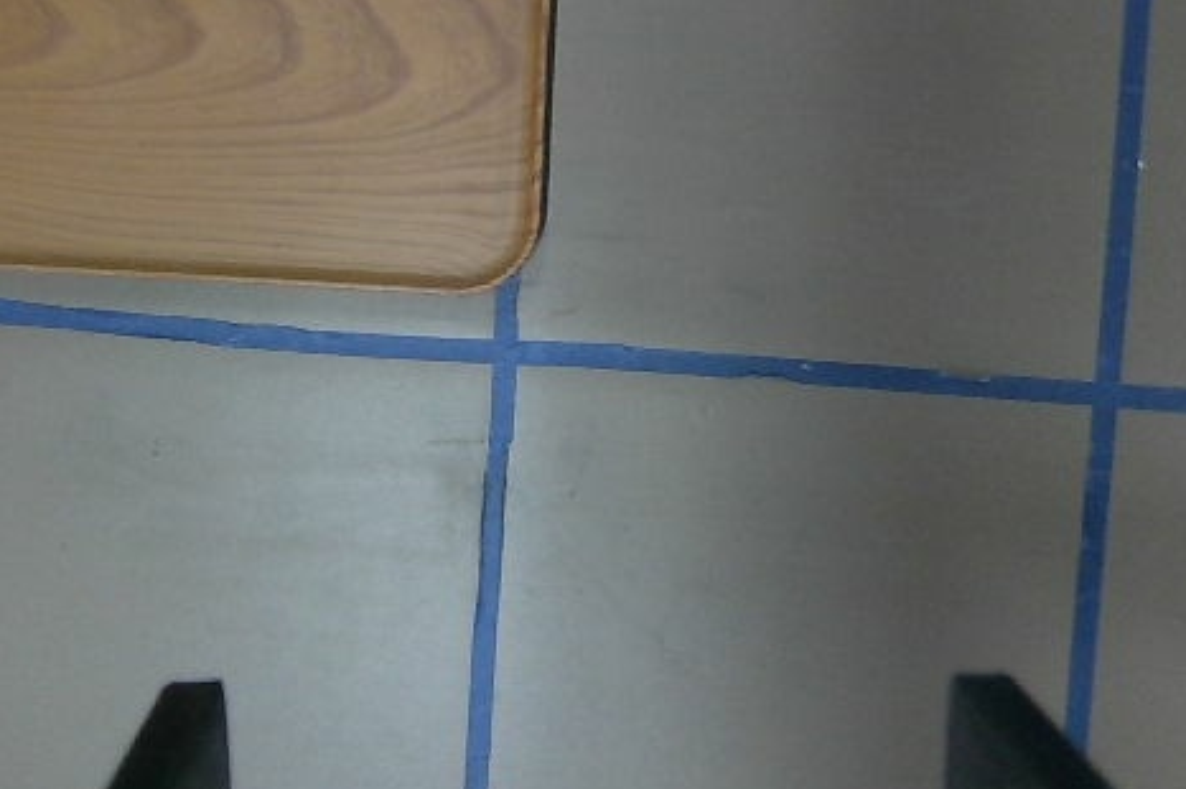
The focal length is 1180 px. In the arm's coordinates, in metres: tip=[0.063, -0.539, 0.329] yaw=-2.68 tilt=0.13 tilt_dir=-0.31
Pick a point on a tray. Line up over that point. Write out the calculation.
Tray: pixel (194, 11)
Going straight down, the gripper lands at: (592, 407)
Error right in the picture ≈ -0.165 m
Error up in the picture ≈ 0.167 m
Picture right, in the arm's axes = (cos(yaw), sin(yaw)) = (cos(-2.68), sin(-2.68)) = (-0.895, -0.445)
Picture up, in the arm's axes = (-sin(yaw), cos(yaw)) = (0.445, -0.895)
Move = error right × picture right + error up × picture up = -0.165 × (-0.895, -0.445) + 0.167 × (0.445, -0.895) = (0.222, -0.076) m
Goal = tip + move = (0.063, -0.539) + (0.222, -0.076) = (0.285, -0.615) m
Length of the move = √(0.222² + (-0.076)²) = 0.235 m
Lined up already (within 0.02 m)? 0.235 ≥ 0.02, so no
